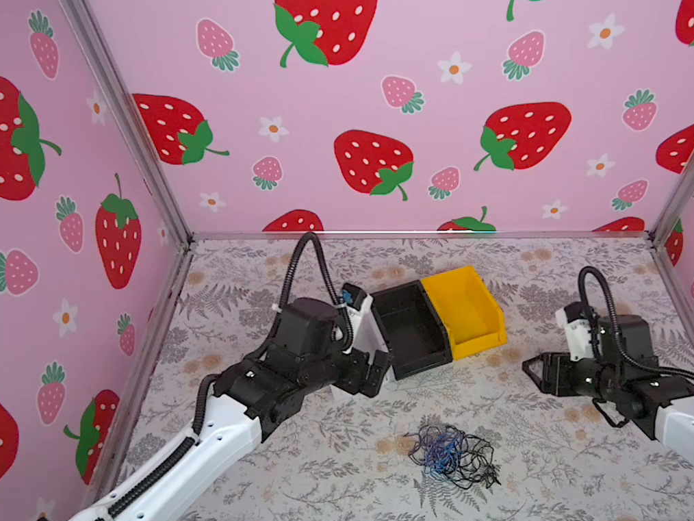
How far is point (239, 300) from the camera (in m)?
1.11
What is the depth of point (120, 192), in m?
1.00
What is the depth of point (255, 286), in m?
1.13
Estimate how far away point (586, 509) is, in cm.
83.1
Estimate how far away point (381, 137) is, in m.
1.06
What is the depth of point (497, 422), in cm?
93.2
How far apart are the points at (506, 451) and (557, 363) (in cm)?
23.0
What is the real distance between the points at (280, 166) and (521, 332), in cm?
64.7
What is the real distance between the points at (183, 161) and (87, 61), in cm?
26.3
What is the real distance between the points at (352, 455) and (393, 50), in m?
0.75
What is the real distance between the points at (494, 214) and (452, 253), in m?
0.15
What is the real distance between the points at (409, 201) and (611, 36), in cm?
52.9
